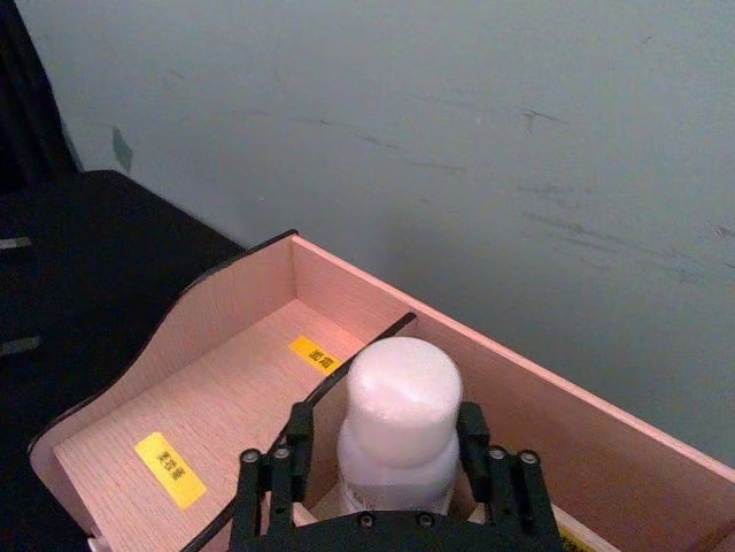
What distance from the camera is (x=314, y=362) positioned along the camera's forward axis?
288 mm

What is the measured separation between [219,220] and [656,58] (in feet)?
1.60

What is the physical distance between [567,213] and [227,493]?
24.1cm

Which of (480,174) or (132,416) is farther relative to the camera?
(480,174)

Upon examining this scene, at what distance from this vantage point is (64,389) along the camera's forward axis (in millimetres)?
375

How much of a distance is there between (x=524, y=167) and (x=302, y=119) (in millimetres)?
198

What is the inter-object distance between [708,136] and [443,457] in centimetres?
18.9

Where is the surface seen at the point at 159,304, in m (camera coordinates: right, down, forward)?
(-0.212, 0.029, 0.465)

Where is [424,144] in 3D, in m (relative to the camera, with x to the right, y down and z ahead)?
(0.041, -0.092, 0.313)

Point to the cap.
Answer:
(402,397)

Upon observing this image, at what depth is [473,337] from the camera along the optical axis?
232mm

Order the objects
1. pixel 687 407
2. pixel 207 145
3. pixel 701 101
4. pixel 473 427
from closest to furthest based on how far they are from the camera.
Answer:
1. pixel 473 427
2. pixel 701 101
3. pixel 687 407
4. pixel 207 145

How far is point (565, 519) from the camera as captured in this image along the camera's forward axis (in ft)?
0.55

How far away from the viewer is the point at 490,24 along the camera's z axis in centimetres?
24.7

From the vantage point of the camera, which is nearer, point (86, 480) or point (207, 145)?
point (86, 480)

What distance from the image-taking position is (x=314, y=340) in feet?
1.00

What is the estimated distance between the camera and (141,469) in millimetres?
228

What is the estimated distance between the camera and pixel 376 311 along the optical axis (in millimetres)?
276
